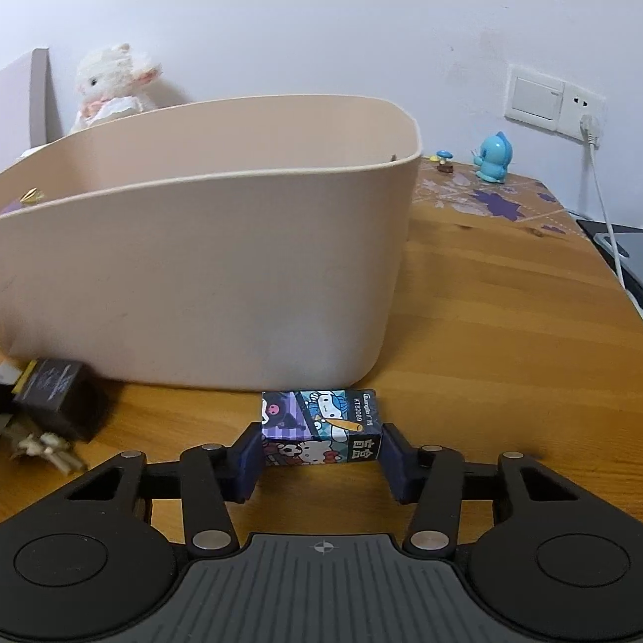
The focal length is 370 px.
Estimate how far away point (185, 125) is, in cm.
24.4
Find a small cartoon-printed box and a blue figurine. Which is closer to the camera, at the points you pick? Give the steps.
Small cartoon-printed box: at (321, 426), depth: about 13.0 cm
Blue figurine: at (491, 159), depth: about 39.6 cm
Compare the depths: 13.0 < 39.6
Closer to the camera: small cartoon-printed box
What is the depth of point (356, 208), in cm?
10.2
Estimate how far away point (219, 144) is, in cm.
25.6
